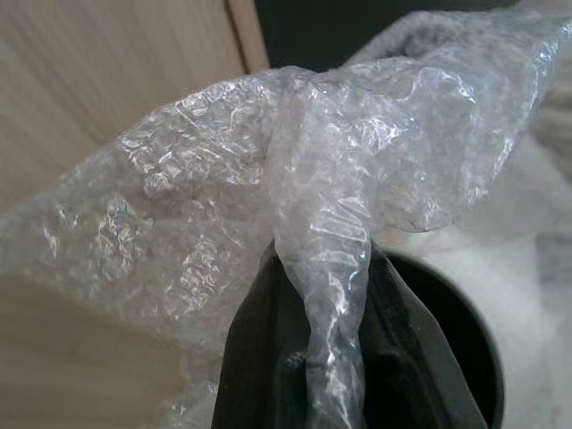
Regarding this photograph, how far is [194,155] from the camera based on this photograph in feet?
0.384

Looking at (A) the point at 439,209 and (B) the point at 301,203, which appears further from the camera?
(A) the point at 439,209

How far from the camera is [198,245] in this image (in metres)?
0.120

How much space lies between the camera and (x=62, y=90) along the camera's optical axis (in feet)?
0.536

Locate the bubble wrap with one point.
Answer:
(295, 180)

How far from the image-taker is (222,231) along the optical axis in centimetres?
11.8

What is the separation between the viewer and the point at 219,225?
0.389 ft

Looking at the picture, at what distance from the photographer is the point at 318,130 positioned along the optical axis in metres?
0.081

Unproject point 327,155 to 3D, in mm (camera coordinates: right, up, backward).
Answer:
(8, 12, -77)

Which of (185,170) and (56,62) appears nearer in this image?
(185,170)

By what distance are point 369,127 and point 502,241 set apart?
899mm

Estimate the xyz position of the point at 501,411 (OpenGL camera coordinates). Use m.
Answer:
(0.236, -0.219, -0.400)

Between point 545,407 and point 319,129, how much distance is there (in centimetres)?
77.5

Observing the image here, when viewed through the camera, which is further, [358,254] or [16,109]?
[16,109]

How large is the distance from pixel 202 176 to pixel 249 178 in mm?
16

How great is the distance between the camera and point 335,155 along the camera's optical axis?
0.254 feet

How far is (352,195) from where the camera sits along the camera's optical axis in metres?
0.072
